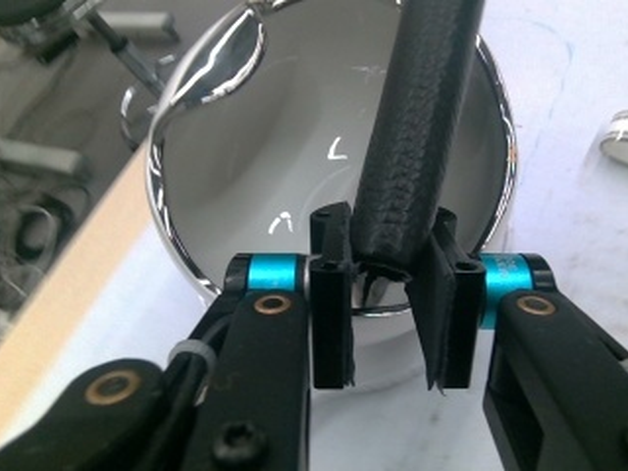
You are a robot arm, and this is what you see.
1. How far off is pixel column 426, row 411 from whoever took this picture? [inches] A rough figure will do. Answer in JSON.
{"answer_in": 7}
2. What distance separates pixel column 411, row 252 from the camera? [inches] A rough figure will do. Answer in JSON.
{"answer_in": 4}
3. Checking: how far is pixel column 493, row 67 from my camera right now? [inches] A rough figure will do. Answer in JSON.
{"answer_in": 6}
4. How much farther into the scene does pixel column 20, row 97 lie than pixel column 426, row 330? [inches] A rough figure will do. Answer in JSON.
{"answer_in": 62}
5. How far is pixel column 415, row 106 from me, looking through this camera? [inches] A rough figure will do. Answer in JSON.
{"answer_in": 4}
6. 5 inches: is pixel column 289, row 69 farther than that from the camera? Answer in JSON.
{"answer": true}
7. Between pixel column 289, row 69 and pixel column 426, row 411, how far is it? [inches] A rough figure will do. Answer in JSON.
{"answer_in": 6}
